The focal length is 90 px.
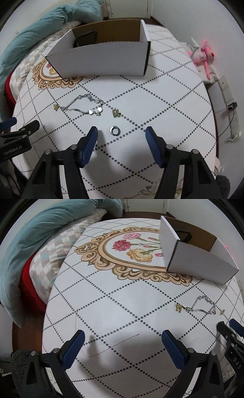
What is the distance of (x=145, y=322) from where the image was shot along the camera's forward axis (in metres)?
0.128

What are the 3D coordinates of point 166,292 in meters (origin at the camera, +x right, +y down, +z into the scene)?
(0.070, -0.017, 0.140)

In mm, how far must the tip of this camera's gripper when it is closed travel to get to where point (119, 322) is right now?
10

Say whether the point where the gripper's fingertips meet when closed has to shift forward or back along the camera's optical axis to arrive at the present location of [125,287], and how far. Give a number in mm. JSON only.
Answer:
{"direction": "forward", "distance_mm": 20}

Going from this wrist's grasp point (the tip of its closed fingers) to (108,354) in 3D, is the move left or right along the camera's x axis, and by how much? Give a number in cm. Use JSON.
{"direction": "left", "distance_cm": 2.0}

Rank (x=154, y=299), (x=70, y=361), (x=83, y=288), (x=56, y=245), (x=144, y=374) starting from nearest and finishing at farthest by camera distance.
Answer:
(x=70, y=361) → (x=144, y=374) → (x=154, y=299) → (x=83, y=288) → (x=56, y=245)

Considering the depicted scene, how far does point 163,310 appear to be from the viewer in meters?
0.131

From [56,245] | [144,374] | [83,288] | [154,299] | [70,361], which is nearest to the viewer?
[70,361]

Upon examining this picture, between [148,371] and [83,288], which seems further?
[83,288]

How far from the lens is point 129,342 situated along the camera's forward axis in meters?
0.121

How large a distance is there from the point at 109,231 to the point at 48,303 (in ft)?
0.849

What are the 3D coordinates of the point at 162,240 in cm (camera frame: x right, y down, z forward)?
(8.6, -13.7, 15.9)

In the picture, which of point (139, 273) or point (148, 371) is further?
point (139, 273)

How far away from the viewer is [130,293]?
5.74 inches

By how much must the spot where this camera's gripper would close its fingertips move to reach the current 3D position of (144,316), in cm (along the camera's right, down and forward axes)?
(3.1, -1.5, 0.1)

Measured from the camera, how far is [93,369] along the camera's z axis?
0.111 meters

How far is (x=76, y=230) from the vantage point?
0.855 feet

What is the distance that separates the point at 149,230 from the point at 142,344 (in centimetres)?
29.6

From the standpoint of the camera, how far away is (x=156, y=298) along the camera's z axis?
0.138m

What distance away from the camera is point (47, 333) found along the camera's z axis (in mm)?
137

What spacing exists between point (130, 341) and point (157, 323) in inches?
1.84

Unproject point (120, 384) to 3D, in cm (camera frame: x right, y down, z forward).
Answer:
(-0.3, 11.8, 10.0)

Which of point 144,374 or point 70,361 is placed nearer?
point 70,361

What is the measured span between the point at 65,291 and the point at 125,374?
0.182 meters

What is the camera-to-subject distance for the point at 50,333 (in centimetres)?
13.7

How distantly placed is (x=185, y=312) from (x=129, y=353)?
0.106 metres

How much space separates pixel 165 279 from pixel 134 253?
0.085 metres
